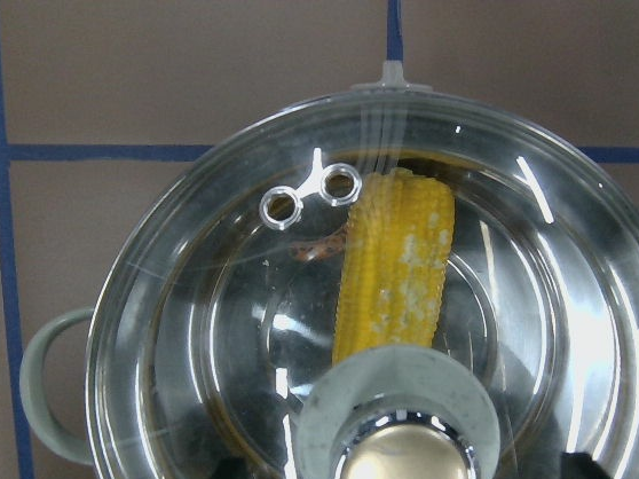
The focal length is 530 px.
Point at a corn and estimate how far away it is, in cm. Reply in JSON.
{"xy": [402, 217], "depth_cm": 24.6}
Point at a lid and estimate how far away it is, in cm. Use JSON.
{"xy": [539, 291], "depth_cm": 28.5}
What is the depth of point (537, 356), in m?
0.294
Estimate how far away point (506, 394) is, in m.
0.304
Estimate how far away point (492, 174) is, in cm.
22.7
